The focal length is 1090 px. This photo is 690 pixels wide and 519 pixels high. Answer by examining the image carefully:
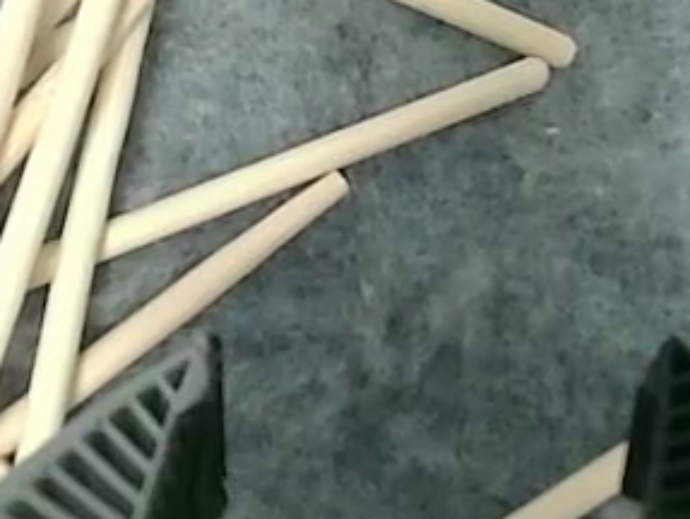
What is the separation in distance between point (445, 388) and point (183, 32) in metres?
0.06

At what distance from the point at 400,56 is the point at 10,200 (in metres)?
0.06

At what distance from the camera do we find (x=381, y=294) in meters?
0.14

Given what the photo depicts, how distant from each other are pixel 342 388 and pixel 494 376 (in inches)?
0.80

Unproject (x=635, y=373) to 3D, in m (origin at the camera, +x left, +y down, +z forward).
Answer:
(-0.039, 0.015, 0.150)

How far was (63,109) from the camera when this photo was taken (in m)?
0.14

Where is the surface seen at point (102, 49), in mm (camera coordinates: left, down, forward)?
(31, -27, 138)

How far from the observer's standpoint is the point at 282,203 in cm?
14.5

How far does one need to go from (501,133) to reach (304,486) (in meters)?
0.05

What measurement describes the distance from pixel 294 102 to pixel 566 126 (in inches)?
1.48

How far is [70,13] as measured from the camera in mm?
142

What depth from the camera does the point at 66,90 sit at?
5.37 inches

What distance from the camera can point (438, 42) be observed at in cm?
15.0

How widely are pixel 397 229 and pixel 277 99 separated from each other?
0.02 metres

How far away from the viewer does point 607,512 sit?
5.76 inches

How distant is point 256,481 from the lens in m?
0.14

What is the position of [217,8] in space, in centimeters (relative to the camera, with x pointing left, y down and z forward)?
(1.7, -3.4, 14.6)

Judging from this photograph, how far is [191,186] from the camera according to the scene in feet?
0.47
